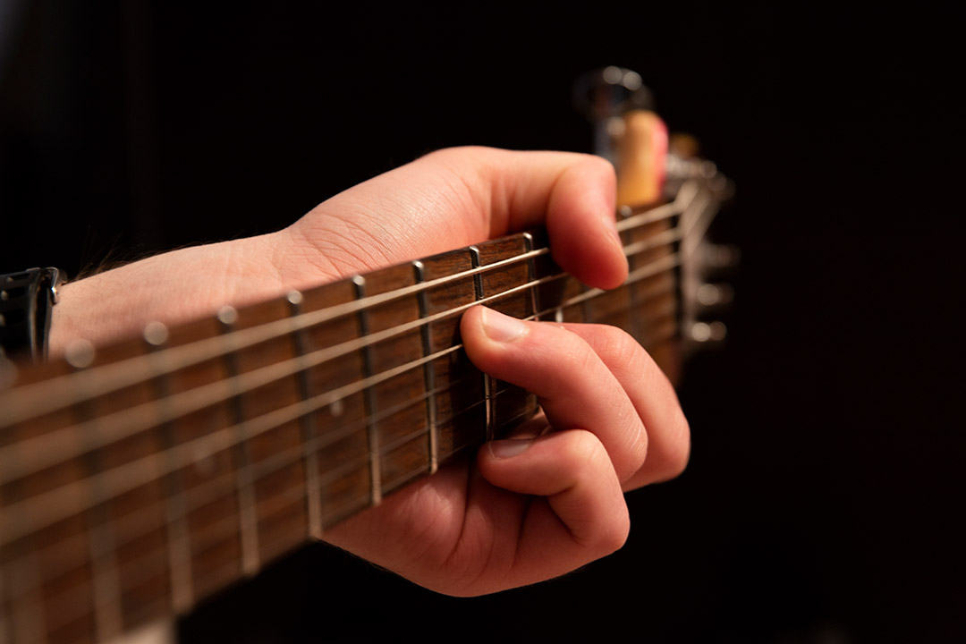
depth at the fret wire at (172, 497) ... 17.7 cm.
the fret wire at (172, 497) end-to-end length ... 4.9 cm.
